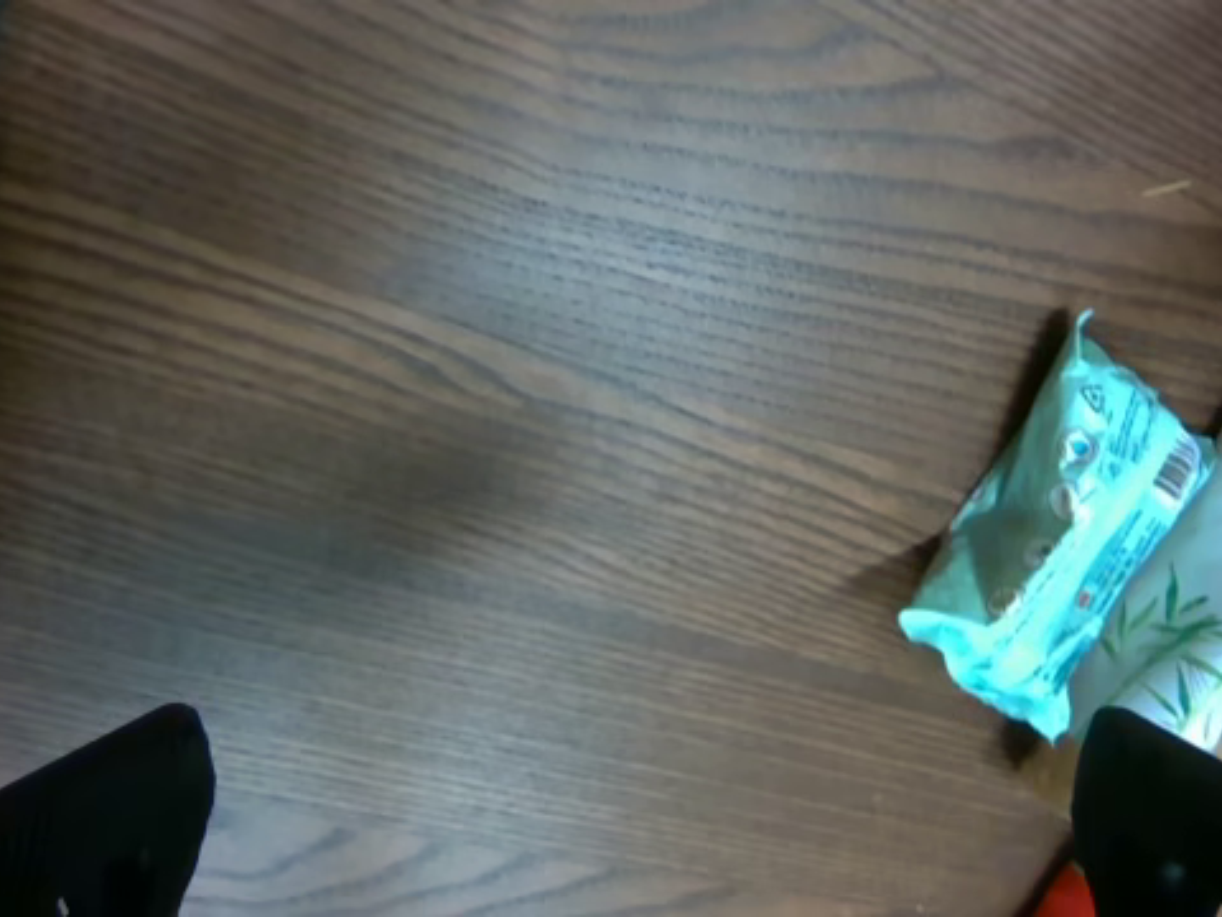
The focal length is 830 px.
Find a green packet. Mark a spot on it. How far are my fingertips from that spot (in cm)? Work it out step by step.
Where the fingertips would meet: pixel (621, 753), depth: about 9.5 cm
Green packet: pixel (1093, 482), depth: about 26.1 cm
Ahead = object depth - fingertip depth = 26.1 - 9.5 = 16.6 cm
Right of the fingertips: about 14.8 cm
Down from the fingertips: about -2.7 cm
Straight-line distance = sqrt(ahead^2 + right^2 + down^2) = sqrt(16.6^2 + 14.8^2 + (-2.7)^2) = 22.4 cm
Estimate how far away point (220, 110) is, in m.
0.211
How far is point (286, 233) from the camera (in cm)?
22.1
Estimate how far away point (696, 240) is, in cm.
24.7
